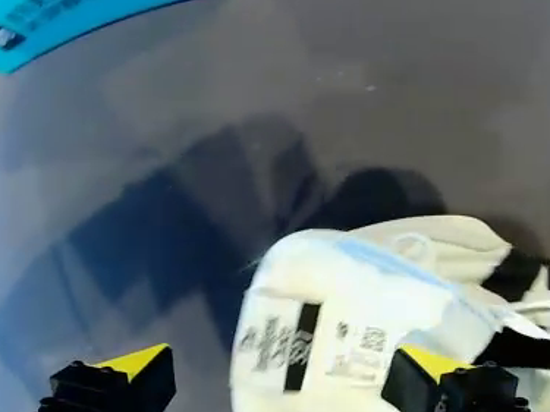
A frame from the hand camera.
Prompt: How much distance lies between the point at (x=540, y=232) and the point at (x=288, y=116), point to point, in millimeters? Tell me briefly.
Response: The Euclidean distance from the point at (x=540, y=232) to the point at (x=288, y=116) measures 190 millimeters.

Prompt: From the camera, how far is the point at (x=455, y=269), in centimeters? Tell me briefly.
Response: In this image, the depth of the point at (x=455, y=269) is roughly 12.4 centimeters.

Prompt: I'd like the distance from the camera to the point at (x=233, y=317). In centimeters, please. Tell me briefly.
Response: In this image, the depth of the point at (x=233, y=317) is roughly 20.0 centimeters.

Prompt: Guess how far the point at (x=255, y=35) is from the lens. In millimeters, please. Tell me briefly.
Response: The point at (x=255, y=35) sits 204 millimeters from the camera.

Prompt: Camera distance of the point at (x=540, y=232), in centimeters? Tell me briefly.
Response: In camera coordinates, the point at (x=540, y=232) has a depth of 15.2 centimeters.

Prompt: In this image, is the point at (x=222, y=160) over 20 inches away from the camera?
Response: nope

